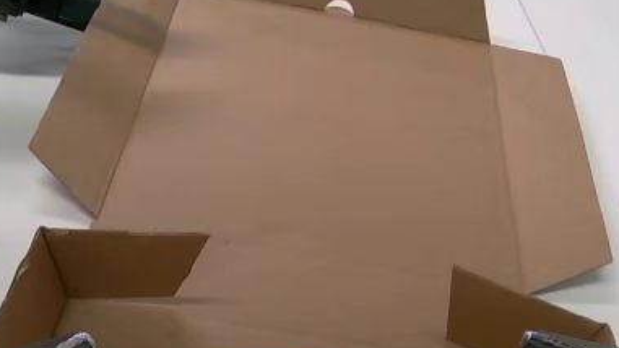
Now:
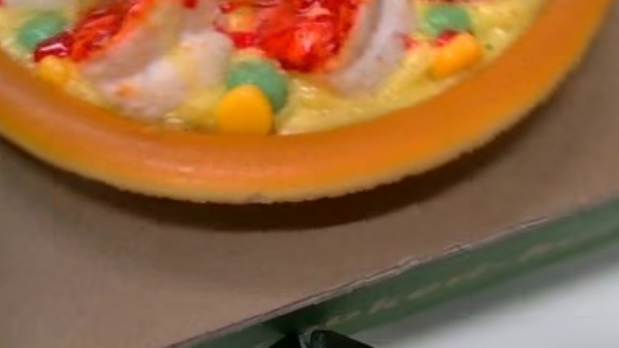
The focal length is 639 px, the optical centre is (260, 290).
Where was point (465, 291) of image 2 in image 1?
out of view
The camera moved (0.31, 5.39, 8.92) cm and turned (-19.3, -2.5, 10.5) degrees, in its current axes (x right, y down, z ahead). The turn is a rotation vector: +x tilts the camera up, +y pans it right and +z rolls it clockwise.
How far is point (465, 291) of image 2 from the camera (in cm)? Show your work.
In image 1: out of view, so can't triangulate
Depth ≈ 13.1 cm
